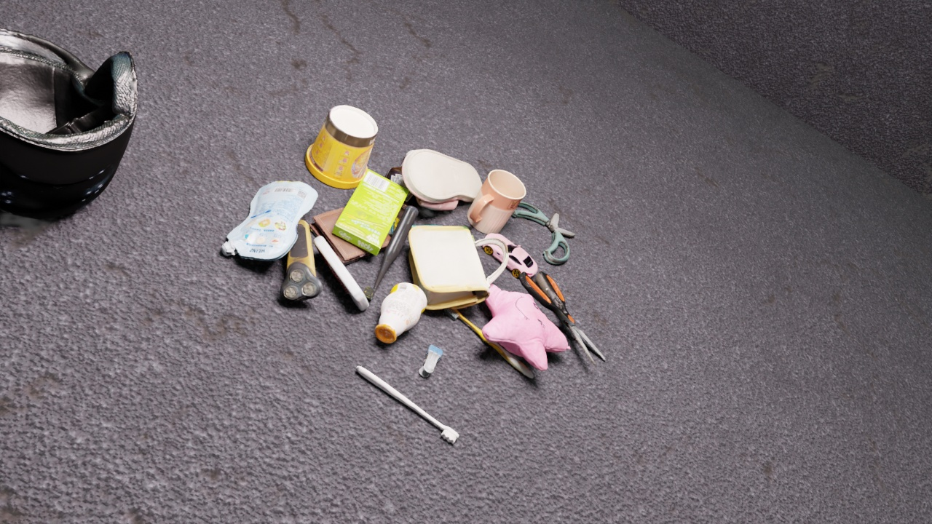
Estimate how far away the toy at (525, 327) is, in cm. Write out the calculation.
Edges: (485, 299), (568, 349)
Physical size ≈ 16.7 cm
Size in pixels = √((568 − 485)² + (349 − 299)²) = 97 px
Focal length ≈ 670 px
Distance = focal length × physical size ÷ size in pixels = 670 × 16.7 ÷ 97 = 115.4 cm
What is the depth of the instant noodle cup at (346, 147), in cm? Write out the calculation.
Edges: (365, 111), (323, 183)
Physical size ≈ 15.3 cm
Size in pixels = √((365 − 323)² + (183 − 111)²) = 83 px
Distance = focal length × physical size ÷ size in pixels = 670 × 15.3 ÷ 83 = 123.5 cm
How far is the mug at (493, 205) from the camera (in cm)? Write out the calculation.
Edges: (515, 175), (477, 230)
Physical size ≈ 13.3 cm
Size in pixels = √((515 − 477)² + (230 − 175)²) = 67 px
Distance = focal length × physical size ÷ size in pixels = 670 × 13.3 ÷ 67 = 133.0 cm
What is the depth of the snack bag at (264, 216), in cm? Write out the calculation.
Edges: (300, 181), (247, 258)
Physical size ≈ 15.1 cm
Size in pixels = √((300 − 247)² + (258 − 181)²) = 93 px
Distance = focal length × physical size ÷ size in pixels = 670 × 15.1 ÷ 93 = 108.8 cm
